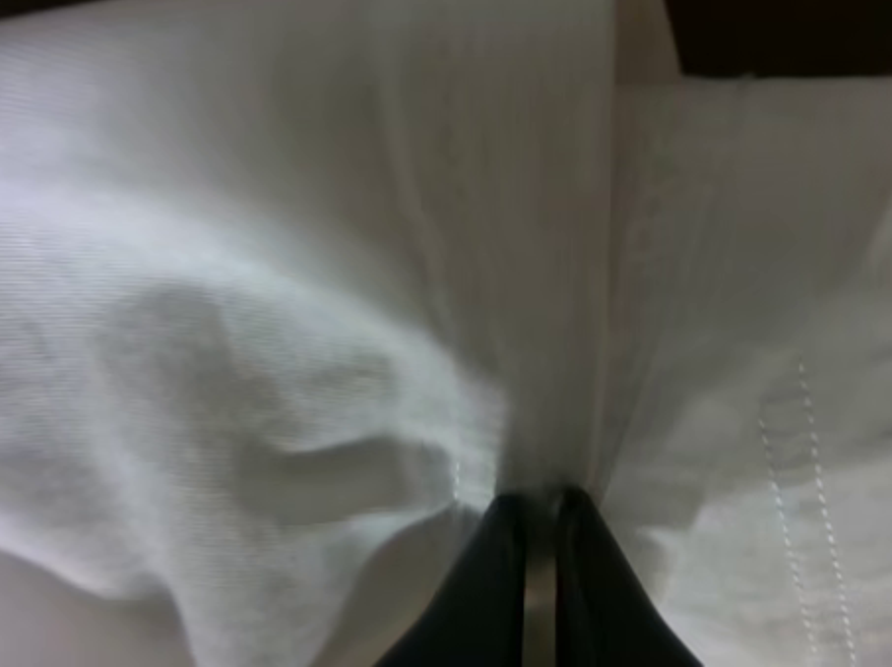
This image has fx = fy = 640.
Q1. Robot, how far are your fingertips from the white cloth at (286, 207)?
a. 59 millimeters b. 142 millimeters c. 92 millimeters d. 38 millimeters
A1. a.

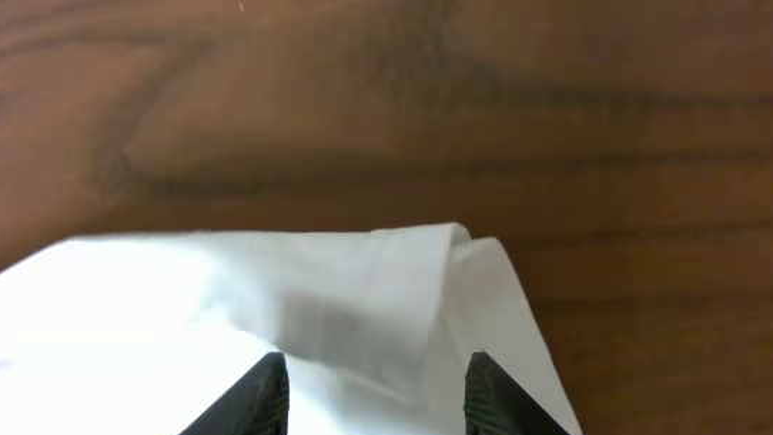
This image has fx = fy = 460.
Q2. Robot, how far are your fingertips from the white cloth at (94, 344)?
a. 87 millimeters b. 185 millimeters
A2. a.

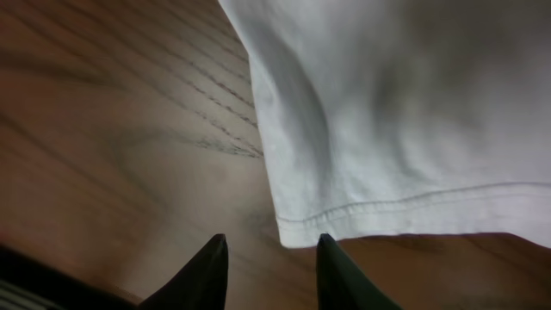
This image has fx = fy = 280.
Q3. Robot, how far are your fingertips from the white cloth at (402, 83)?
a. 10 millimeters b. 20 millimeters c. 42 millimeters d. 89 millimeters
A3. d.

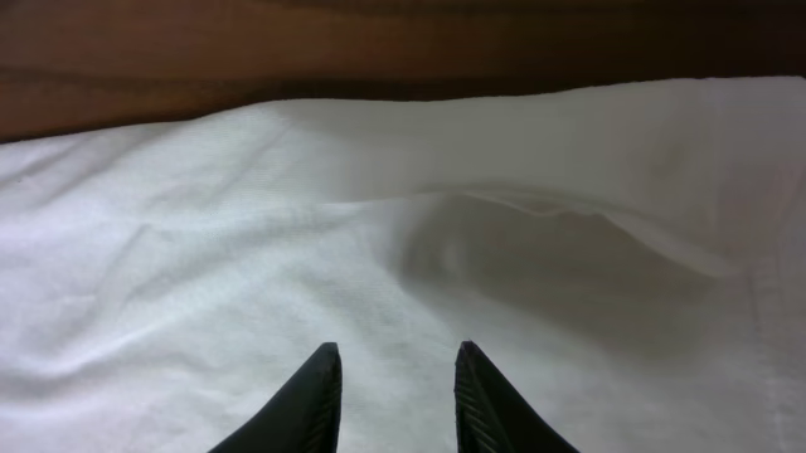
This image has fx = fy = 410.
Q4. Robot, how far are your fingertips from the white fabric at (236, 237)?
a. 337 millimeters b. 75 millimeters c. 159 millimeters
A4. b.

